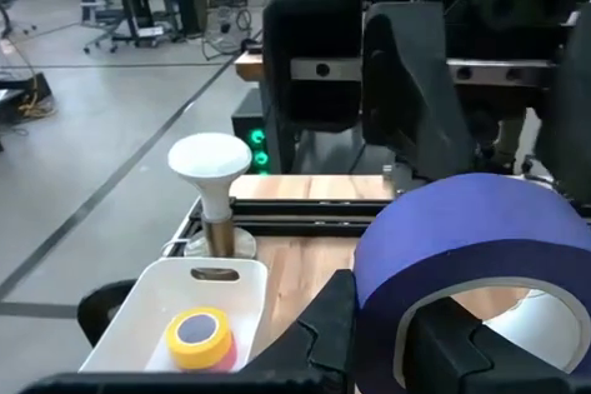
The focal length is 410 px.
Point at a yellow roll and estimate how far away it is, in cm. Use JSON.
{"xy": [199, 330], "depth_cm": 41.7}
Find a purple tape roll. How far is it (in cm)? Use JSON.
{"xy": [479, 228], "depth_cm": 8.4}
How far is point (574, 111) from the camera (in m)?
0.149
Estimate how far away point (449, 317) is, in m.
0.078
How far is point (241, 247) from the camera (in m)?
0.577
